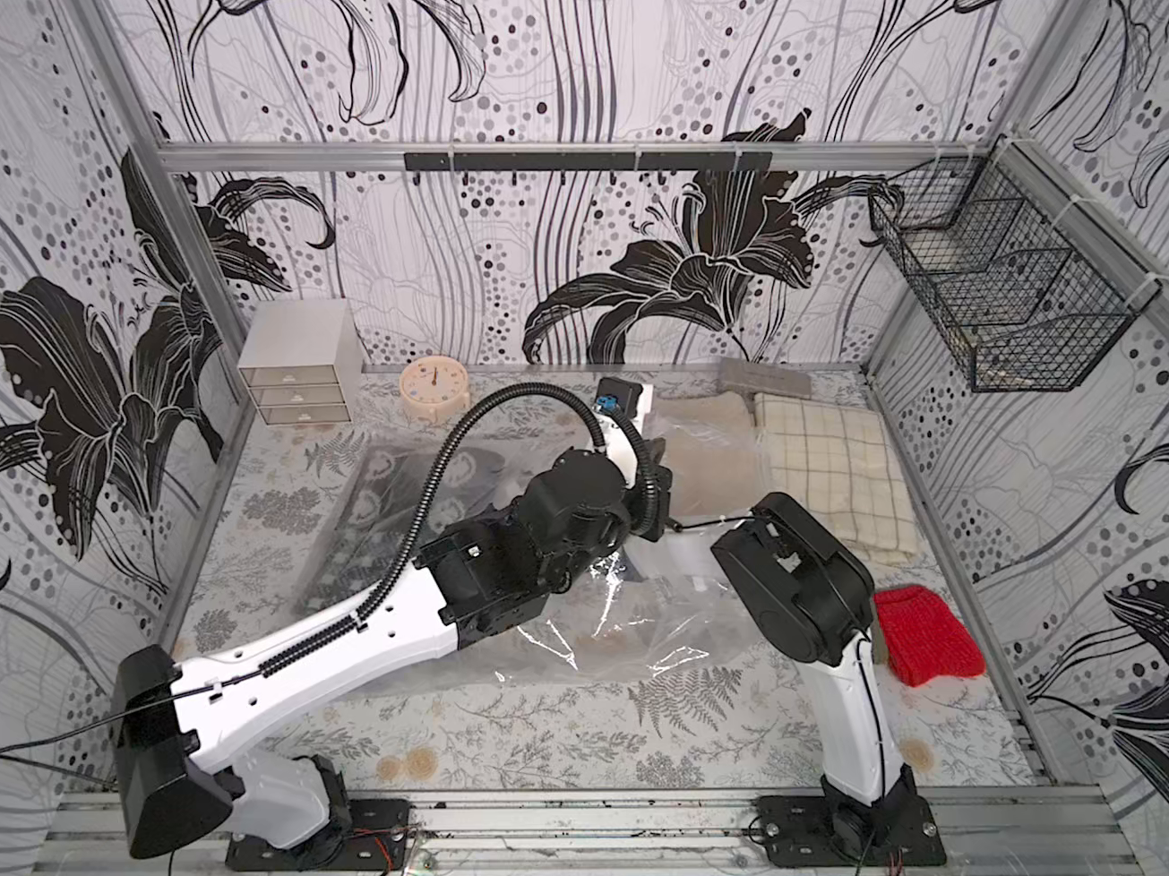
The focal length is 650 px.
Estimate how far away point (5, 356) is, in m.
0.682
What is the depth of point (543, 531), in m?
0.468
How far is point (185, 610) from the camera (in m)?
0.944
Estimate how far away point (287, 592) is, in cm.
95.3
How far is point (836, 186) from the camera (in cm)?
99.8
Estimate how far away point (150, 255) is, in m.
0.943
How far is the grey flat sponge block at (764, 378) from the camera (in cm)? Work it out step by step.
Endpoints: (718, 373), (811, 382)
True size ≈ 17.2 cm
Size in the image = √((811 − 718)² + (382 − 373)²) = 93 px
Depth = focal length × true size / size in the image = 650 × 17.2 / 93 = 120.2 cm
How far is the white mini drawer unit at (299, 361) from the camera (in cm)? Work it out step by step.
Endpoints: (299, 299), (299, 423)
True size ≈ 21.8 cm
Size in the image = 423 − 299 = 124 px
Depth = focal length × true size / size in the image = 650 × 21.8 / 124 = 114.3 cm
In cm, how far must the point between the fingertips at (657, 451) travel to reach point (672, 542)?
9.8
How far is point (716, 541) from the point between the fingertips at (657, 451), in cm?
10.7
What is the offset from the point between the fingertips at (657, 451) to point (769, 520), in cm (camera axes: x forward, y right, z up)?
-4.2, 9.8, -6.4
